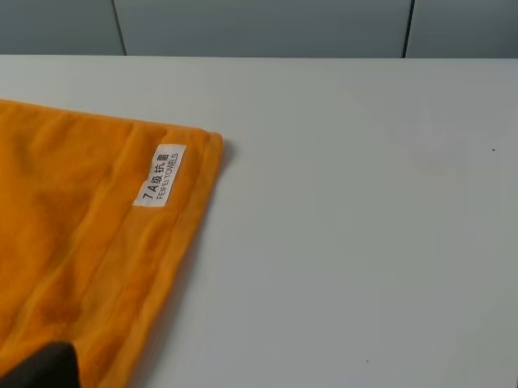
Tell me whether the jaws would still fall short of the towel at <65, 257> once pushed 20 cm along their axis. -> Yes
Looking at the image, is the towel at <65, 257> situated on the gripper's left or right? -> Left
